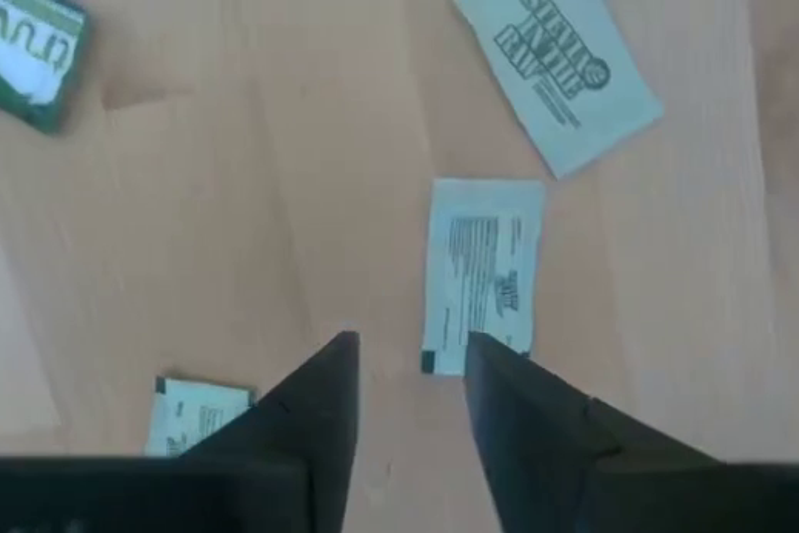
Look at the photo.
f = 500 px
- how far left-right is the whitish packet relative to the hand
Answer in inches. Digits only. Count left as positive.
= -0.9
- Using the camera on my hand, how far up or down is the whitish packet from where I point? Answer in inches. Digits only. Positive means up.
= +0.2
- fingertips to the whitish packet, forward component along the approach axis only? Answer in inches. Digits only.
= 1.5
